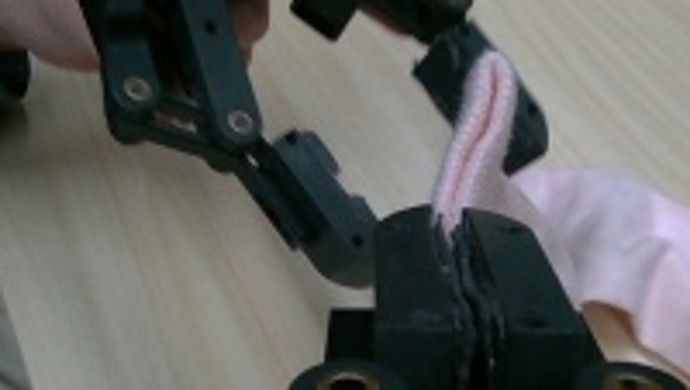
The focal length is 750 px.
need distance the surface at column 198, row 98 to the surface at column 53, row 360 143 millimetres
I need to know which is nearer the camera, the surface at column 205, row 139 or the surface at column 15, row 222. The surface at column 205, row 139
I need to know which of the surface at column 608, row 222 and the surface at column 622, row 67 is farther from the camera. The surface at column 622, row 67
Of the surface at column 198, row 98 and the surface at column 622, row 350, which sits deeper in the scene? The surface at column 622, row 350
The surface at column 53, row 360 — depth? 266 millimetres
